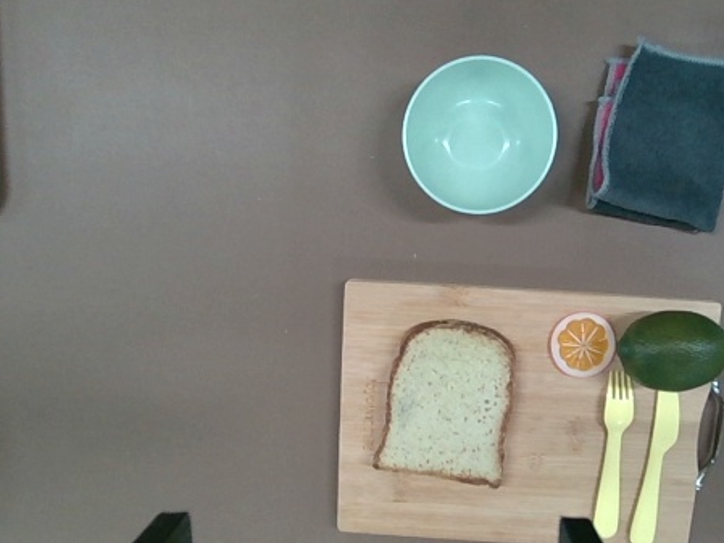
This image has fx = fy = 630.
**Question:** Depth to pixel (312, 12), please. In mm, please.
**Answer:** approximately 541 mm

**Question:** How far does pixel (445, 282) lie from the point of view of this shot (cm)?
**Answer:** approximately 55.1 cm

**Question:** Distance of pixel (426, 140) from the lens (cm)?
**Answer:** approximately 51.7 cm

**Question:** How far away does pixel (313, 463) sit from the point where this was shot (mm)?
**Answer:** approximately 584 mm

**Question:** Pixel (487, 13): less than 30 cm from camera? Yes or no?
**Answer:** no

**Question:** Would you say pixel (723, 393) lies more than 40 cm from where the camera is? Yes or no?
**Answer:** yes

